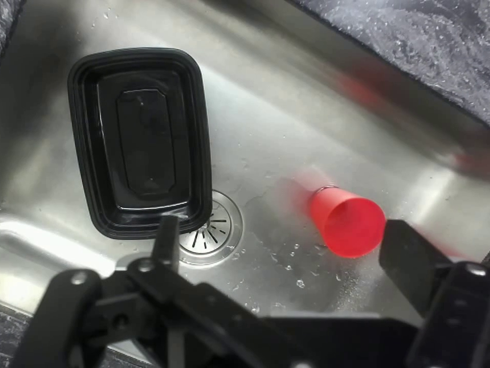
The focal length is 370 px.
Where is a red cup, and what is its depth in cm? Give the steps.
Position in the image: (348, 217)
Edge pixels: (333, 252), (356, 194)
Span in the image = √((356 - 333)² + (252 - 194)²) = 62 px
Real span ≈ 7.5 cm
Depth = focal length × real span / span in the image = 370 × 7.5 / 62 = 44.8 cm
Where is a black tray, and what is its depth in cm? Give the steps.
Position in the image: (135, 86)
Edge pixels: (77, 151), (208, 133)
Span in the image = √((208 - 77)² + (151 - 133)²) = 132 px
Real span ≈ 15.3 cm
Depth = focal length × real span / span in the image = 370 × 15.3 / 132 = 42.9 cm
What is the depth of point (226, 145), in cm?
49.4
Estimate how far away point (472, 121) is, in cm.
36.1
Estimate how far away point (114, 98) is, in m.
0.456
